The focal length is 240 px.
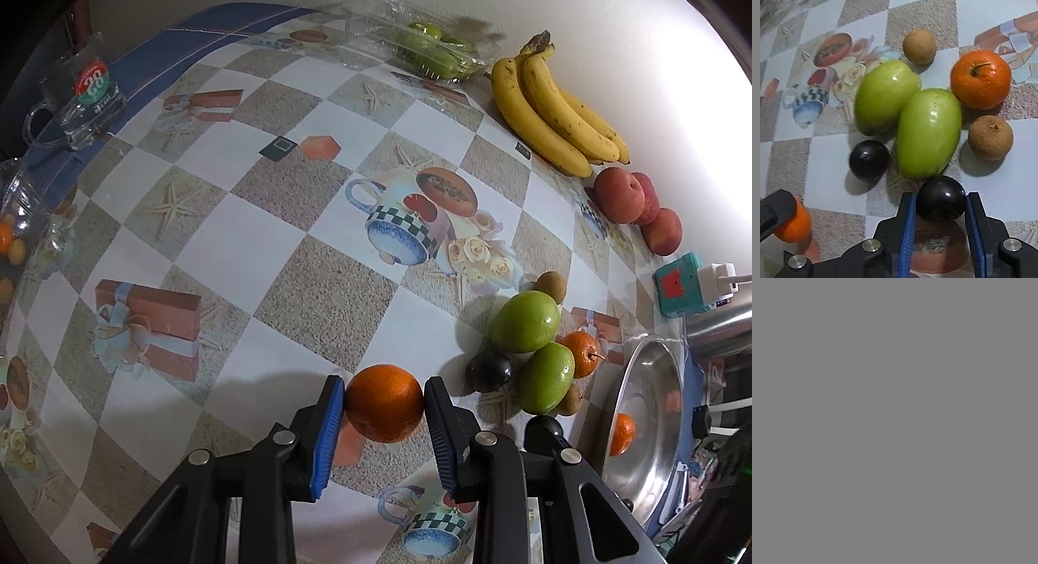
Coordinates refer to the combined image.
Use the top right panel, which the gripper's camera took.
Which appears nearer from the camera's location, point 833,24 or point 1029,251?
point 1029,251

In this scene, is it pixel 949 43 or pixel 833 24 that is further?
pixel 833 24

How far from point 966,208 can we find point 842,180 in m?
0.10

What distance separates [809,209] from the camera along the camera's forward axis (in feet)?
0.63

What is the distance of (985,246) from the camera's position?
0.07 meters

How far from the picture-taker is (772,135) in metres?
0.24

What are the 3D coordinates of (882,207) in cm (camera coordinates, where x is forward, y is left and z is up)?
(16.1, 1.2, -4.6)

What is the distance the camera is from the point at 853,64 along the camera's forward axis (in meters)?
0.21

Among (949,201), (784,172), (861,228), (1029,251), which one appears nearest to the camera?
(1029,251)

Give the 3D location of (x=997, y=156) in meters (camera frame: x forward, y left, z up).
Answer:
(0.122, -0.052, -0.009)

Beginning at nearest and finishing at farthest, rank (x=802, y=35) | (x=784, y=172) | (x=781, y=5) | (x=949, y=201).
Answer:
(x=949, y=201) < (x=784, y=172) < (x=802, y=35) < (x=781, y=5)

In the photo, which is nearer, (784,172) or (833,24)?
(784,172)

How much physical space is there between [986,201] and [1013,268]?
0.222 feet

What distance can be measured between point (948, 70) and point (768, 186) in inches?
8.21

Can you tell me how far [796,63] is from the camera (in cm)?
26.4

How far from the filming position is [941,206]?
0.383 ft

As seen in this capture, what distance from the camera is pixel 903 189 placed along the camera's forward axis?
0.16 m

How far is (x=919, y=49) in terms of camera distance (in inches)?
6.31

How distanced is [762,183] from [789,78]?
122 millimetres

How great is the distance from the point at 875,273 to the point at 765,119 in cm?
25.4

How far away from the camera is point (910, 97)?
0.476 feet

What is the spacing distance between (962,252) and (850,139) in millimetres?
117

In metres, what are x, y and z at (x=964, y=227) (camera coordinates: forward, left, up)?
(0.133, -0.038, -0.053)
